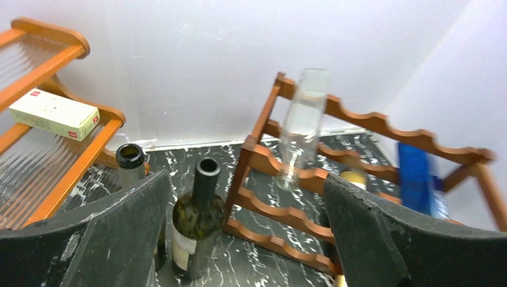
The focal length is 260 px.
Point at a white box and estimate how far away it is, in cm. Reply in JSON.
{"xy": [54, 113], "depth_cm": 41.0}
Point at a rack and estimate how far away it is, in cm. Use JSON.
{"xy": [290, 217], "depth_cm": 43.4}
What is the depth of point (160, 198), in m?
0.135
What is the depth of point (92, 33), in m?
0.445
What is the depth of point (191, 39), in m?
0.510
